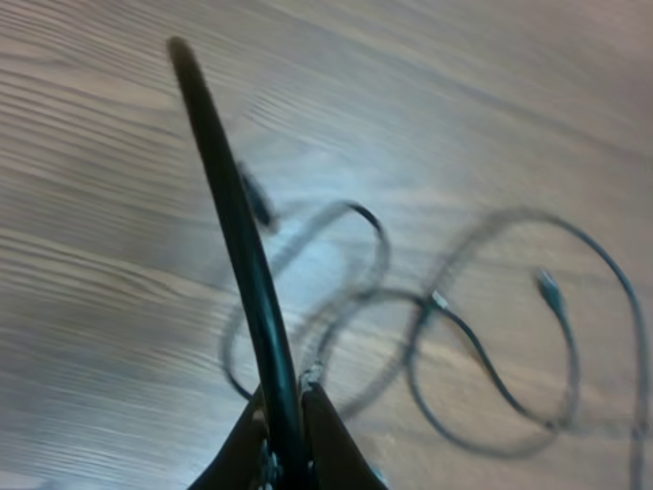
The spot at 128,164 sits 30.4 cm from the camera.
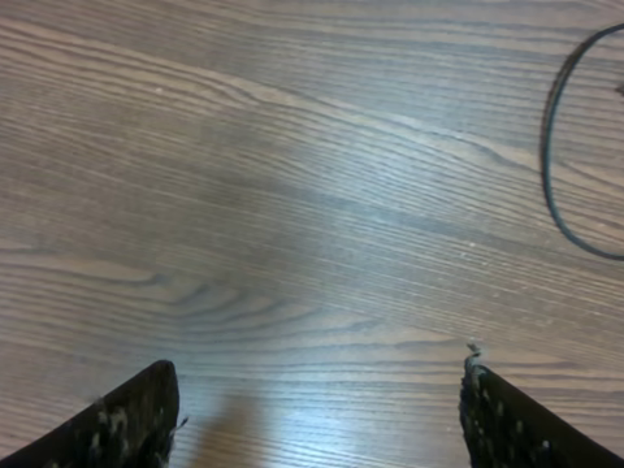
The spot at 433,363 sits 35.4 cm from the camera.
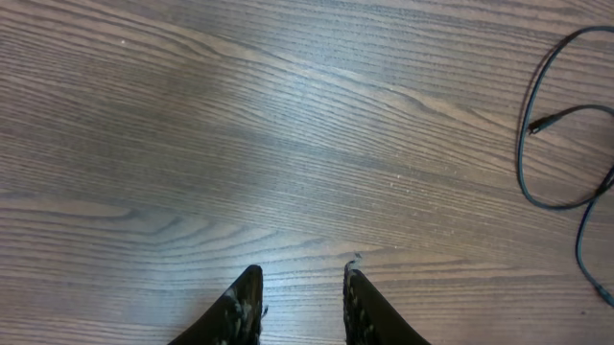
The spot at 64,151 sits 25.6 cm from the camera.
